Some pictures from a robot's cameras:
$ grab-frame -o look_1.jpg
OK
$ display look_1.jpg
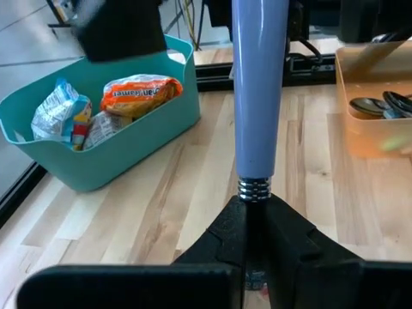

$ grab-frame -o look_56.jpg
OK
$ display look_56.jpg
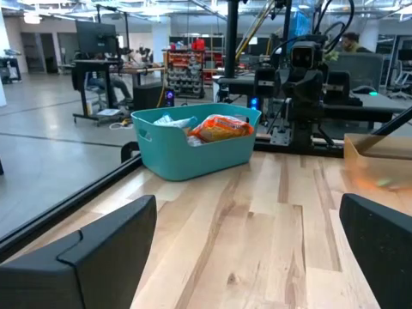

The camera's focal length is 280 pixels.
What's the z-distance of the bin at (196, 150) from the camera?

21.6 inches

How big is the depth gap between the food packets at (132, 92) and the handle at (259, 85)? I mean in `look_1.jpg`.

11.7 inches

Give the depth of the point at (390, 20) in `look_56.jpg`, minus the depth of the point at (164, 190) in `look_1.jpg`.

148.7 inches

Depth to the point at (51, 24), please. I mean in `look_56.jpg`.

216.9 inches

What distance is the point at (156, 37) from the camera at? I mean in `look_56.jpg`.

196.7 inches

